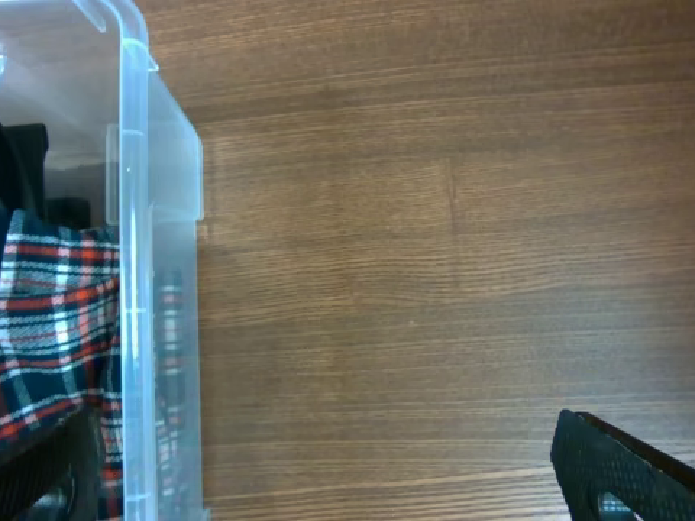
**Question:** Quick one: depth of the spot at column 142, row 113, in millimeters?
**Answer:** About 213 mm.

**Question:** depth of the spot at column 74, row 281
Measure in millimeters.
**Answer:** About 259 mm.

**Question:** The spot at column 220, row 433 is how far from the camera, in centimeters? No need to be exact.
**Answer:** About 33 cm.

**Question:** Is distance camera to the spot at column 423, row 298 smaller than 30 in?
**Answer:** Yes.

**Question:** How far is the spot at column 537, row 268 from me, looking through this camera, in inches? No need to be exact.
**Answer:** About 13 in.

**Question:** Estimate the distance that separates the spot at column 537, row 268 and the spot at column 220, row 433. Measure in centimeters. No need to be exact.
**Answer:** About 25 cm.

